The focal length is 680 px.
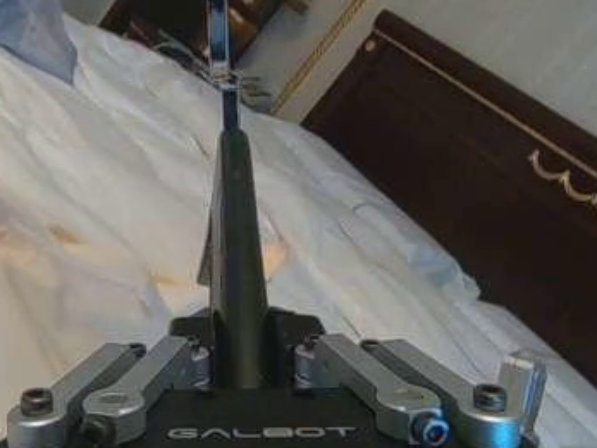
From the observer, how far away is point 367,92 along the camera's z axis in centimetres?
250.1

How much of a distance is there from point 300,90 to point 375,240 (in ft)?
4.824

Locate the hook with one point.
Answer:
[222,11]

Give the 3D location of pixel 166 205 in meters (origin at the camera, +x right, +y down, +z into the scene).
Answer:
(-0.179, -0.025, 0.903)

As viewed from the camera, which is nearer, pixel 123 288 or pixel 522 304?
pixel 123 288

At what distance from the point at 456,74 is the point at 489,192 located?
41.9 cm

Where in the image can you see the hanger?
(236, 252)

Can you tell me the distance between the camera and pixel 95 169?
81.7 centimetres

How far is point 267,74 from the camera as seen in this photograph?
2.879 metres

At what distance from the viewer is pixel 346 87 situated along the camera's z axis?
100.49 inches

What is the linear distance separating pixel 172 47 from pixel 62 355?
7.206 feet

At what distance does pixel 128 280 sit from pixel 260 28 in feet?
8.466

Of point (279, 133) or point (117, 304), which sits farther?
point (279, 133)

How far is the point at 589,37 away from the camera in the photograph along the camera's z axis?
2.155 metres

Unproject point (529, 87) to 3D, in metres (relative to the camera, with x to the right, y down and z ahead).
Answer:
(0.718, -0.435, 2.222)

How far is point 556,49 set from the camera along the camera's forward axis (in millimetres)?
2204

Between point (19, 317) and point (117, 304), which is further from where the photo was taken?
point (117, 304)

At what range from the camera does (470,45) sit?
237.4 centimetres

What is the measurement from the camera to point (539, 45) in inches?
88.02
